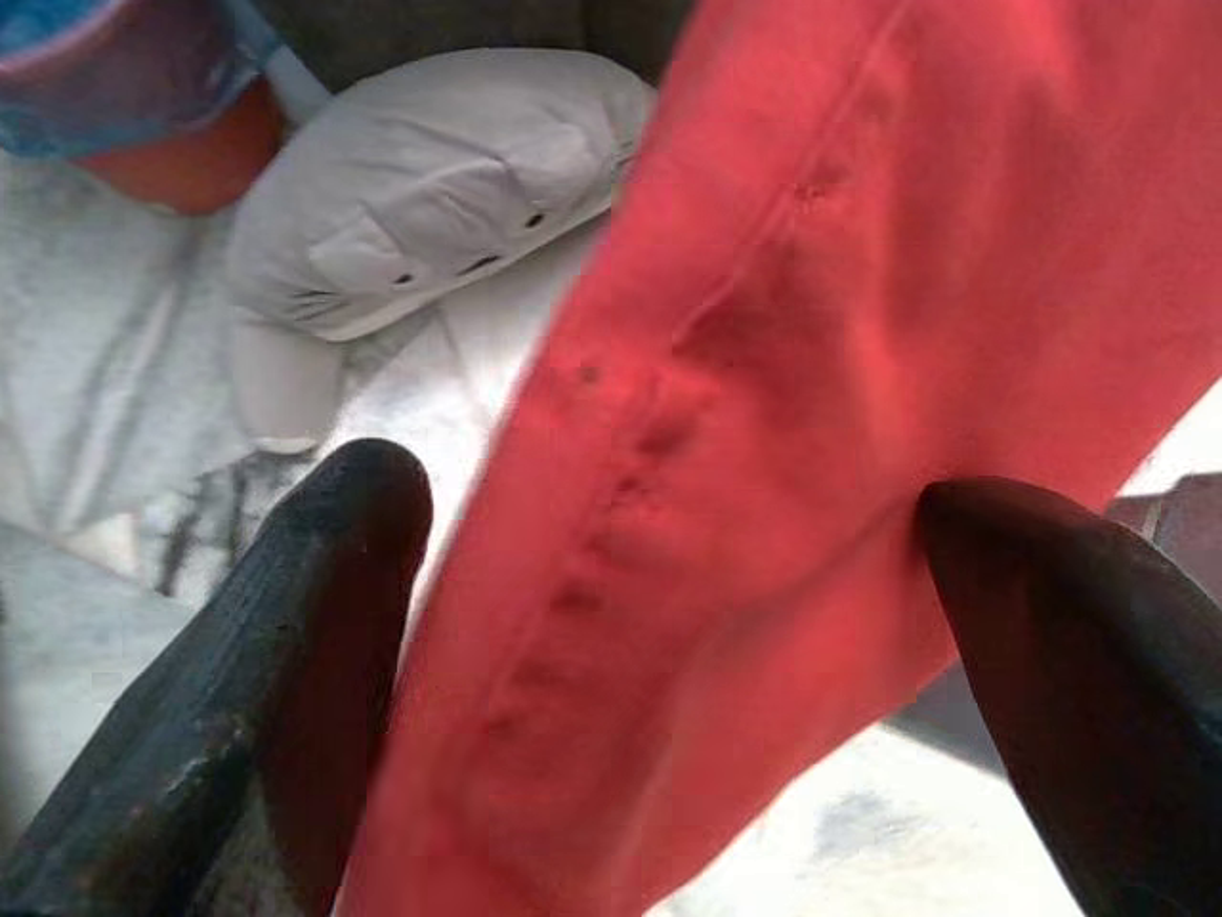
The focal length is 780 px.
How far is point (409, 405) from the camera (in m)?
0.737
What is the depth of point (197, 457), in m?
0.739
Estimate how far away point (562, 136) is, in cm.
56.8
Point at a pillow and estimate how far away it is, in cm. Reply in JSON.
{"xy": [451, 163], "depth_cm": 54.0}
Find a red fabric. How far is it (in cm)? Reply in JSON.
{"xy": [909, 253], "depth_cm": 7.7}
